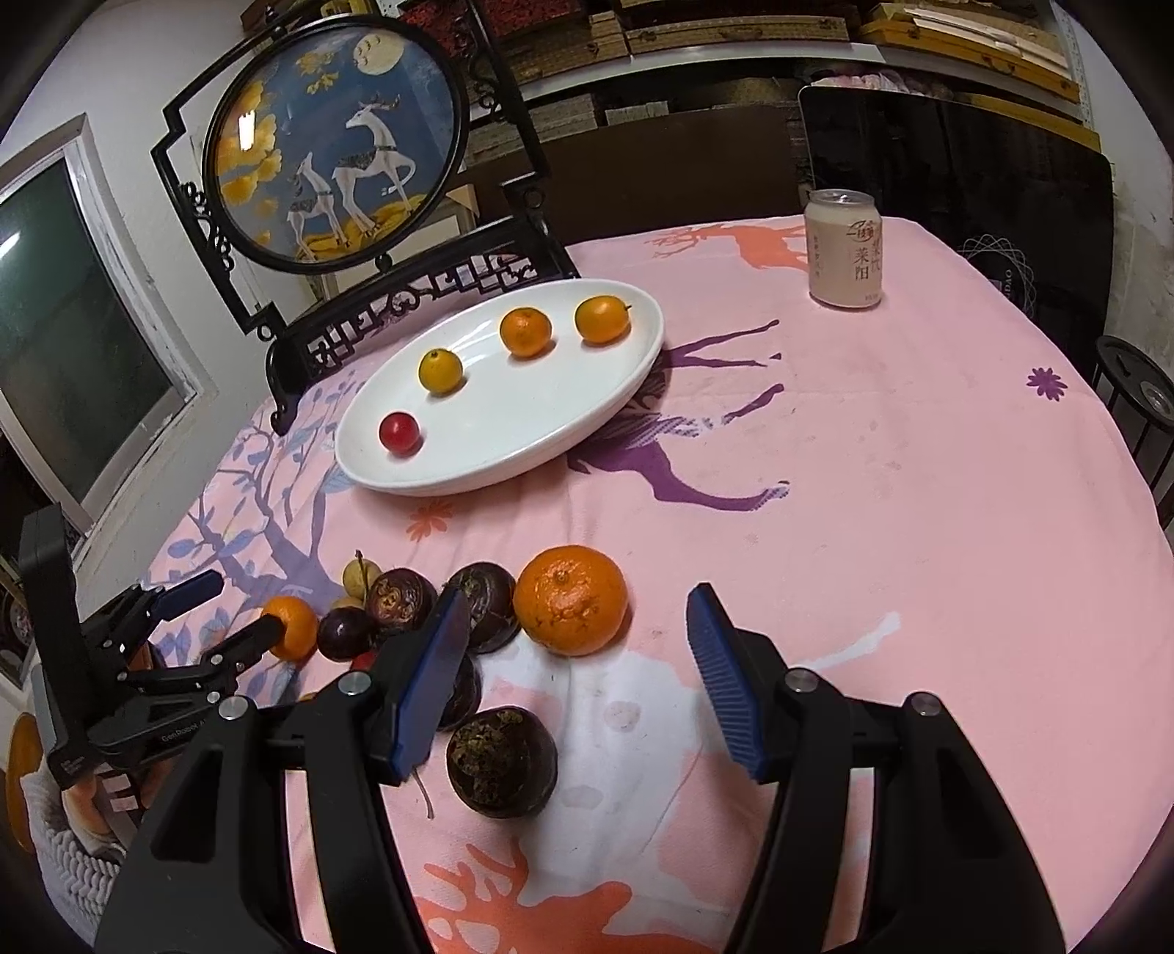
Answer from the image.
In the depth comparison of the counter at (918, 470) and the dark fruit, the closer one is the dark fruit.
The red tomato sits 11.5 inches from the camera.
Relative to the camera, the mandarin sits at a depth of 6.4 inches.
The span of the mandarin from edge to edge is 1.8 inches.
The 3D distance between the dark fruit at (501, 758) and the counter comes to 8.9 inches.
